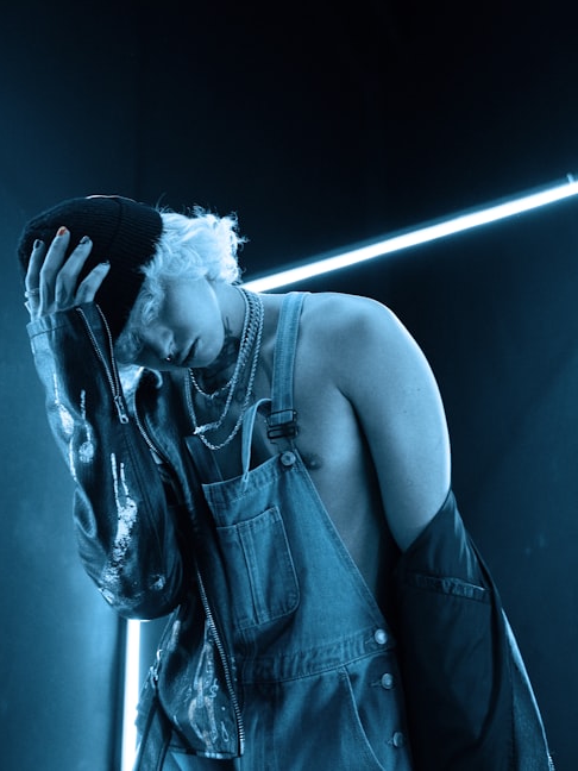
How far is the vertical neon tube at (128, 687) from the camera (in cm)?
198.6
